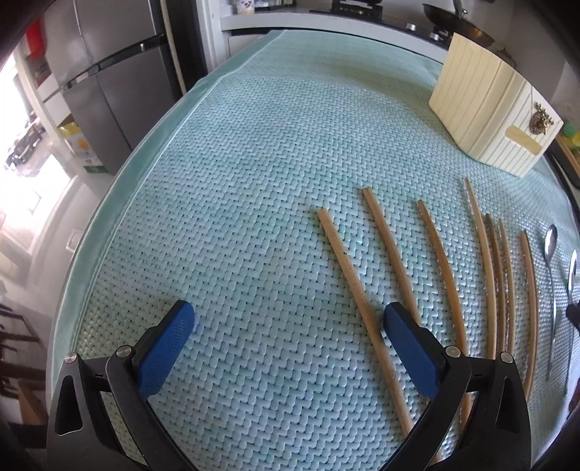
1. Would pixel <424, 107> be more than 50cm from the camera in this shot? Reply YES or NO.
NO
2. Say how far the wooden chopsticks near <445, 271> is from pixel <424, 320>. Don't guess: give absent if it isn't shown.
The distance separating the wooden chopsticks near <445, 271> and pixel <424, 320> is roughly 3.6cm.
